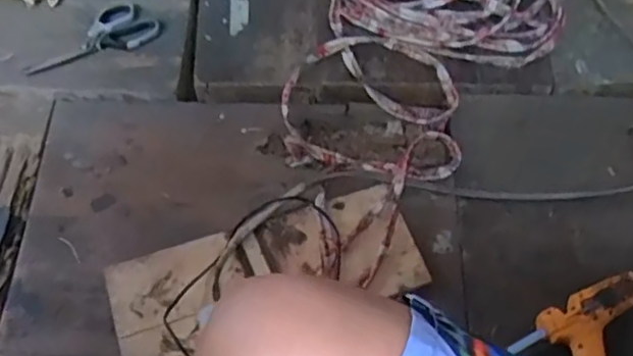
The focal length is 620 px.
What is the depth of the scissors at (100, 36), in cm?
99.3
